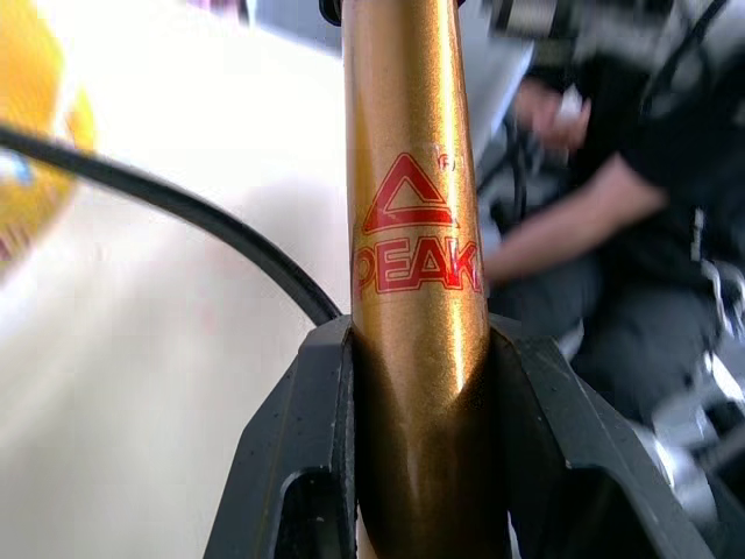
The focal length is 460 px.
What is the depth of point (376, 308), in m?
0.08
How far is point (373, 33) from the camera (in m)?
0.09
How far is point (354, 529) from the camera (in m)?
0.07
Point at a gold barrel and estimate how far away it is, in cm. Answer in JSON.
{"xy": [431, 506], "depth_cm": 6.8}
